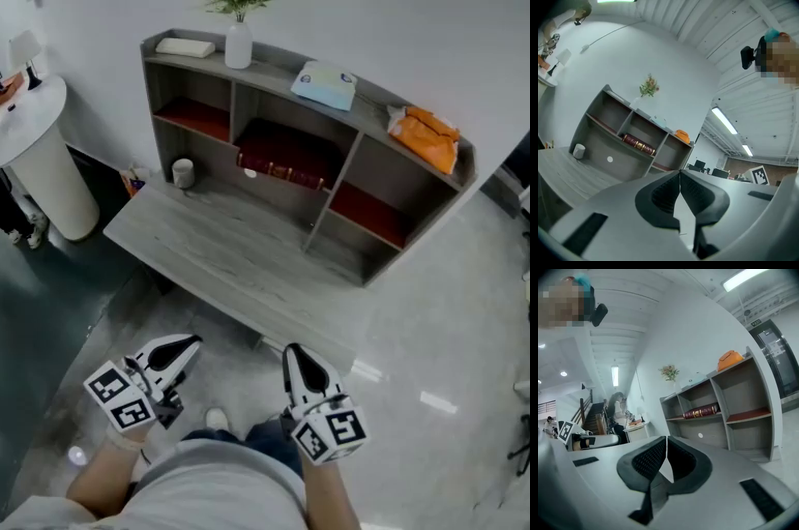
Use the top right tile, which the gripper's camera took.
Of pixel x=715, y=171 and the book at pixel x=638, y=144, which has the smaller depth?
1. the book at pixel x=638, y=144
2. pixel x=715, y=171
1
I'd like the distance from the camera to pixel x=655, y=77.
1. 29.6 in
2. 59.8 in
1
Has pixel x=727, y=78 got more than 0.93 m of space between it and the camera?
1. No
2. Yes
2
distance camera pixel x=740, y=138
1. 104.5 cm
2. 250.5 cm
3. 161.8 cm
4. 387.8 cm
2
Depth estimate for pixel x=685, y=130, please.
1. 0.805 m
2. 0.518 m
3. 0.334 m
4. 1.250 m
1
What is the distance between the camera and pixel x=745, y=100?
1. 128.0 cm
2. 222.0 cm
1
